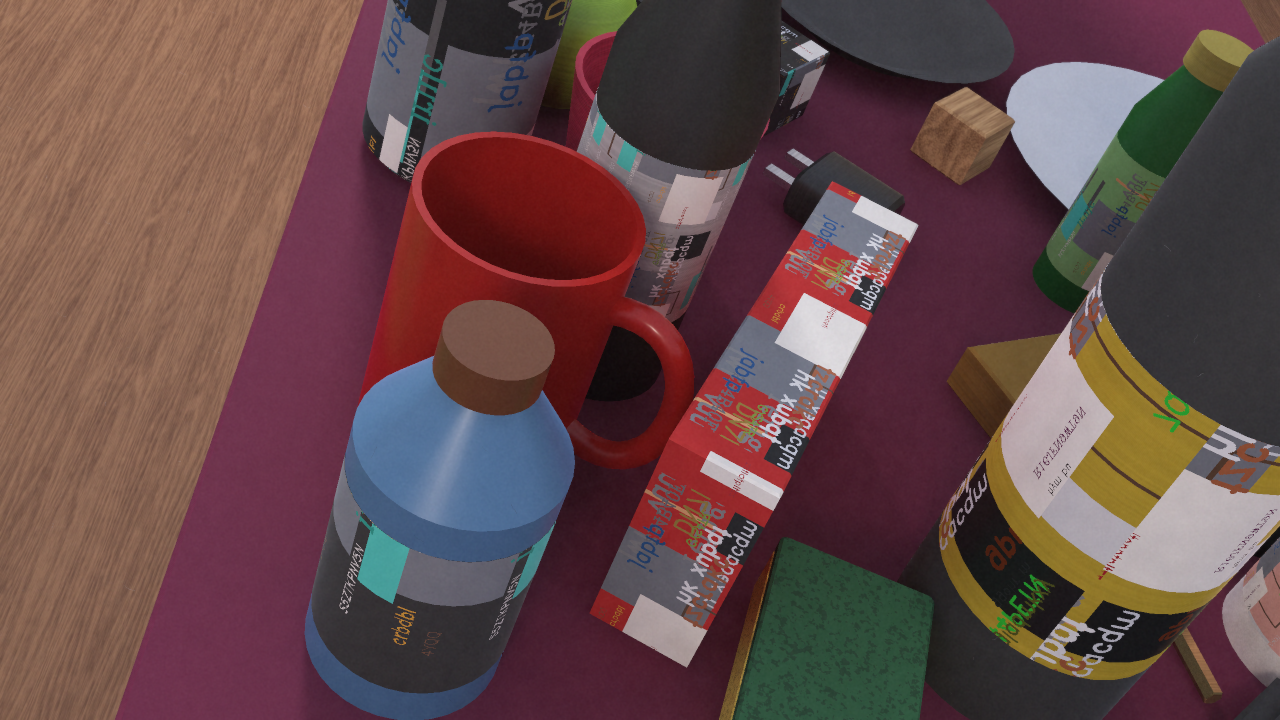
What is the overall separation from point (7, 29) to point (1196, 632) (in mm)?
1920

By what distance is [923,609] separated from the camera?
49.8 cm

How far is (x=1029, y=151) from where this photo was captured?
786 millimetres

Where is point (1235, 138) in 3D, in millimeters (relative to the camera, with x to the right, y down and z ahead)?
(158, -59, 385)

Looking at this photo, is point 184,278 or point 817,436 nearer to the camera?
point 817,436

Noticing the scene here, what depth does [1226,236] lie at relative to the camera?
0.387 metres

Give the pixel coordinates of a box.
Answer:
[750,426]

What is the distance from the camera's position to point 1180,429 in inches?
16.29

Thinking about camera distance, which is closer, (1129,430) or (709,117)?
(1129,430)

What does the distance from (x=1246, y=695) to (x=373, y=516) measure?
0.358 meters

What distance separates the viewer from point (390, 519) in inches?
15.19

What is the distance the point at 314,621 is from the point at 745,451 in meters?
0.140

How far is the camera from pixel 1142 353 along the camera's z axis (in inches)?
16.36

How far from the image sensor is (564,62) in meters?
0.662

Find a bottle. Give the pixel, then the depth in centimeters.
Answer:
(440,518), 38.0 centimeters

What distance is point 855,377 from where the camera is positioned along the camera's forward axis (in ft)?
2.055

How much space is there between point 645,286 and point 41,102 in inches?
65.35

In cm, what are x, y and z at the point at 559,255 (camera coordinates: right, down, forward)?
(-2.9, -3.8, 52.1)

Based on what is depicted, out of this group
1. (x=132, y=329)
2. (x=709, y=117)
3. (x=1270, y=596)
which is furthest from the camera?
(x=132, y=329)
